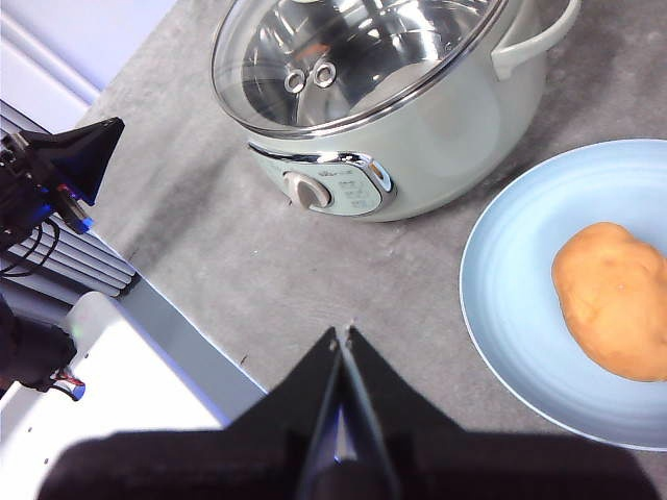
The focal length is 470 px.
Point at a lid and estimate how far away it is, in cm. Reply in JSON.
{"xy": [354, 52], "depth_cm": 45.4}
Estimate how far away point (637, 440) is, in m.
0.26
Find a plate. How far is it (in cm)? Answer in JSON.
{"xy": [510, 303], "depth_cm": 33.0}
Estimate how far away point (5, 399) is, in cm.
51.6
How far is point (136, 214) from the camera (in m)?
0.57
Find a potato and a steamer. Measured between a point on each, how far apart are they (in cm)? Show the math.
Potato: at (614, 296), depth ≈ 25.7 cm
Steamer: at (417, 136), depth ≈ 30.3 cm
Offset in the image plane ≈ 14.0 cm
Depth offset = 30.3 − 25.7 = 4.6 cm
Total distance = √(offset in the image plane² + depth offset²) = √(14.0² + 4.6²) = 14.7 cm
